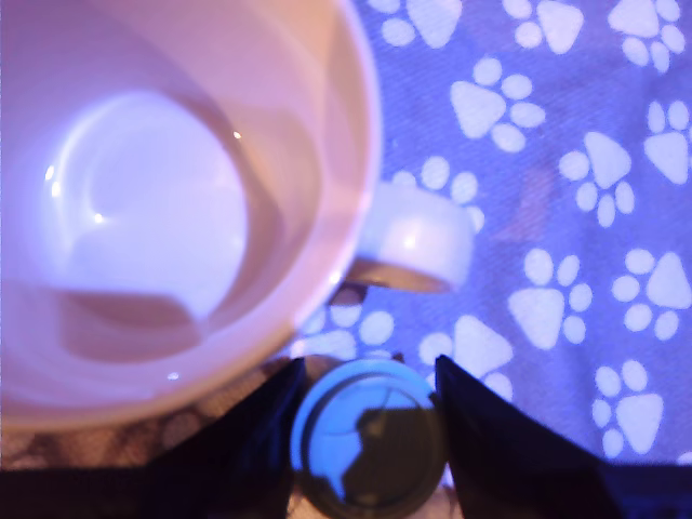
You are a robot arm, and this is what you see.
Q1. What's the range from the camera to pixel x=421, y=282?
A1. Estimated at 10.4 centimetres.

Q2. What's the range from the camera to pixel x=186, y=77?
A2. Estimated at 12.2 centimetres.

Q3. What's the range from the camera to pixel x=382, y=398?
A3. Estimated at 10.3 centimetres.

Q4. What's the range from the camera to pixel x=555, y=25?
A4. Estimated at 17.4 centimetres.

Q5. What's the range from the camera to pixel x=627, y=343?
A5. Estimated at 16.7 centimetres.

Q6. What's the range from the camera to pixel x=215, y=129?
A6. Estimated at 13.8 centimetres.

